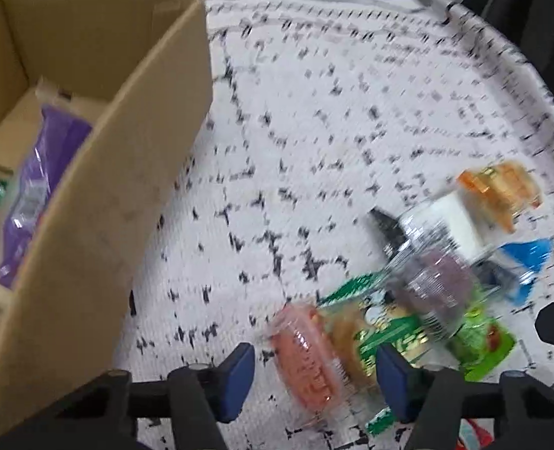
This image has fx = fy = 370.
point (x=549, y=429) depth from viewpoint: 51 millimetres
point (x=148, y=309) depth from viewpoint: 186 millimetres
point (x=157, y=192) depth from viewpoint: 172 millimetres
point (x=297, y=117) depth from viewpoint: 256 millimetres
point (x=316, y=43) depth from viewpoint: 292 millimetres
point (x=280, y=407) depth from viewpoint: 174 millimetres
